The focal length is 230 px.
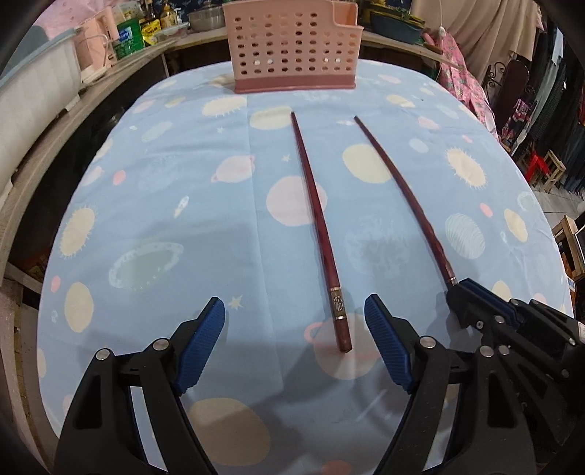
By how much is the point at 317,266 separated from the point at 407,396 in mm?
108

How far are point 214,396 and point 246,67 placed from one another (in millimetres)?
355

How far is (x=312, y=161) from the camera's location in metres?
0.192

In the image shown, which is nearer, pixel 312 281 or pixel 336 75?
pixel 312 281

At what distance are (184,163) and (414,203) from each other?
0.712ft

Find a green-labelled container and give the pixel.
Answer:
[128,38]

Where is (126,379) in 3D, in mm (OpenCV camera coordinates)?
(-65, 55, 56)

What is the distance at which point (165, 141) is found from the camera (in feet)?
0.708

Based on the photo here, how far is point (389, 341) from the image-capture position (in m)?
0.082

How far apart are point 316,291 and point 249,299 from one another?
4.2cm

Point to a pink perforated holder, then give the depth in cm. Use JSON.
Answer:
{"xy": [293, 47], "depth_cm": 21.7}

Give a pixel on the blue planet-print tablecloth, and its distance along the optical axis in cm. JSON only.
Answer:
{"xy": [165, 189], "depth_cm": 17.9}

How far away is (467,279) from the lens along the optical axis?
0.409 feet

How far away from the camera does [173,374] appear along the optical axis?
0.060m

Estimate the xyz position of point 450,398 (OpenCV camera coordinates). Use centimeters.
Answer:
(10.8, 11.1, 9.5)

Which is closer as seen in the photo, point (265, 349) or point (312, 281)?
point (265, 349)

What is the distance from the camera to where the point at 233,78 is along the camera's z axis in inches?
12.06

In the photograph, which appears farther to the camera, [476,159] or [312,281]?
[476,159]

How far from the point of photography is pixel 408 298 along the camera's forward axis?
133 millimetres

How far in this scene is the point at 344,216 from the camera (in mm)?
164
